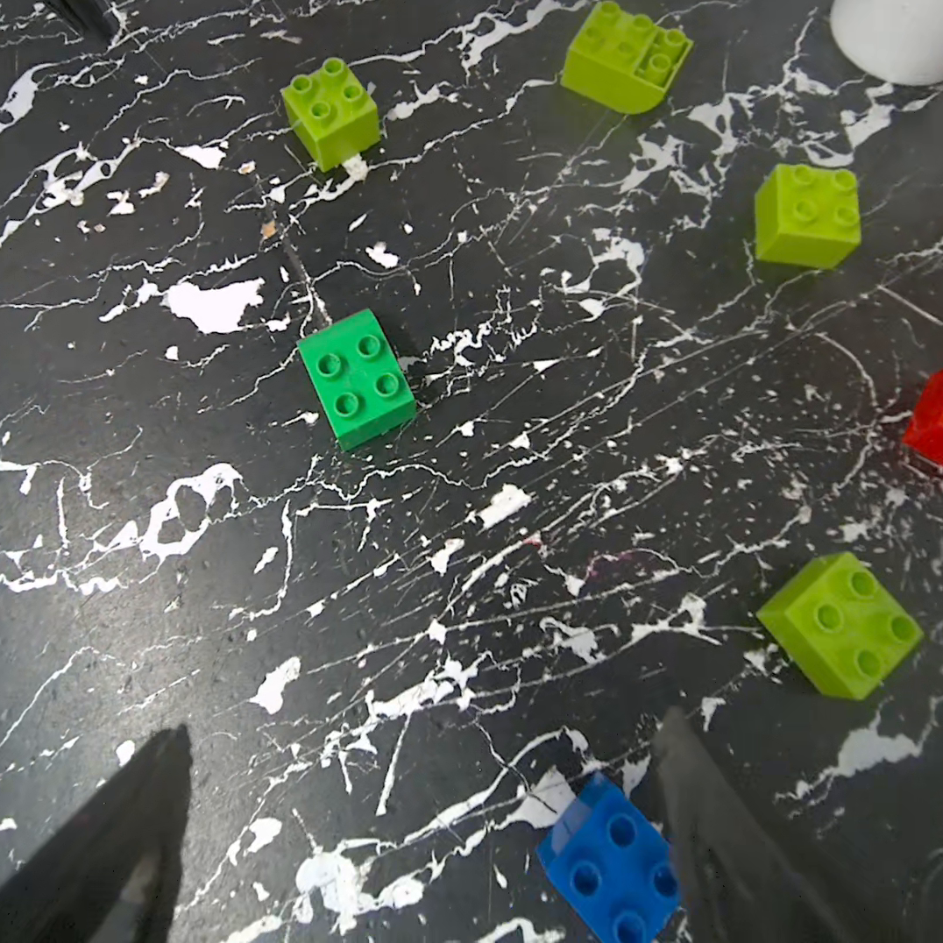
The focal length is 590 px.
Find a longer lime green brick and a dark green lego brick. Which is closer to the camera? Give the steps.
Longer lime green brick: pixel (835, 620), depth: about 18.8 cm
Dark green lego brick: pixel (357, 375), depth: about 21.7 cm
Depths: 18.8 < 21.7
Answer: longer lime green brick
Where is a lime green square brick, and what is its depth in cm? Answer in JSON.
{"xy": [806, 200], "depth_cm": 23.5}
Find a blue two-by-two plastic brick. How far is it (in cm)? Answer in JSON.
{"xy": [602, 853], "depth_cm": 17.3}
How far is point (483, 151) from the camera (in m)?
0.270
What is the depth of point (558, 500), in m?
0.222
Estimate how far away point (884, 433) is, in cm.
22.9
